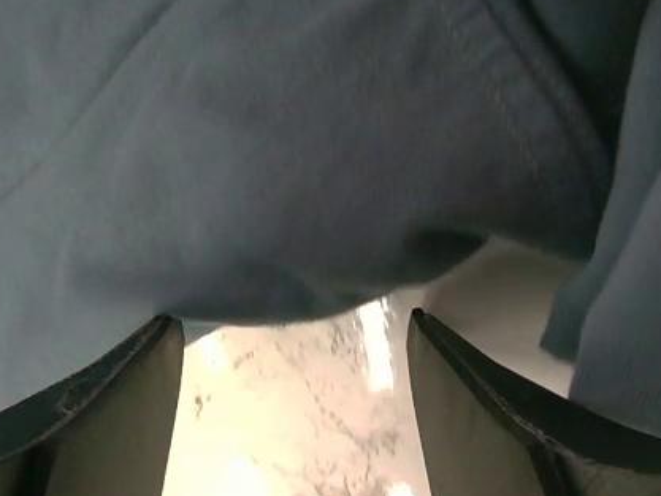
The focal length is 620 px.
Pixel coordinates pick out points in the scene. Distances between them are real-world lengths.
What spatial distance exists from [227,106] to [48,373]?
112mm

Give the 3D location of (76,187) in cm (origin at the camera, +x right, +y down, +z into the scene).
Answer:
(-6.9, -1.6, 16.4)

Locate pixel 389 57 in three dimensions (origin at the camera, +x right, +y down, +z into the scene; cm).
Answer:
(1.1, -3.7, 11.9)

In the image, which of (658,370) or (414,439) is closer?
(658,370)

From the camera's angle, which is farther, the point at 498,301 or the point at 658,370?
the point at 498,301

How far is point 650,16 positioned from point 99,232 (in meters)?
0.133

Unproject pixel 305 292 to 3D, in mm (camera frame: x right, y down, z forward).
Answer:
(-6, 10, 143)

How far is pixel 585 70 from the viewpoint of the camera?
0.355 ft

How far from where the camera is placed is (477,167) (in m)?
0.116

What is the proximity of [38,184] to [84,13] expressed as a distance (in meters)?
0.051

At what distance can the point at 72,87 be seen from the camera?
15.7cm

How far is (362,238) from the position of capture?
5.11 inches

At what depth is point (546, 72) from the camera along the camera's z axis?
0.355 feet

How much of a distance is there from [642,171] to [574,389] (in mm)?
35

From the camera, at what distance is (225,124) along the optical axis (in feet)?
0.443

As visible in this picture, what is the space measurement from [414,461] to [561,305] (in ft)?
0.261

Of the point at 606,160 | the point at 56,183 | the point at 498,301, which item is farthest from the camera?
the point at 56,183

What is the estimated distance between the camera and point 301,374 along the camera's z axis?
0.176 metres

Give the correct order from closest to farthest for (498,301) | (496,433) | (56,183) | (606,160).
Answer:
(496,433), (606,160), (498,301), (56,183)

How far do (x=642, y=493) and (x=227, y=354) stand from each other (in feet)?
0.481

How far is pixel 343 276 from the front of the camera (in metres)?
0.136

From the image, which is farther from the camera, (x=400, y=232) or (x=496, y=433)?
(x=400, y=232)

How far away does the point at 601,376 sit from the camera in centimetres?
9.4
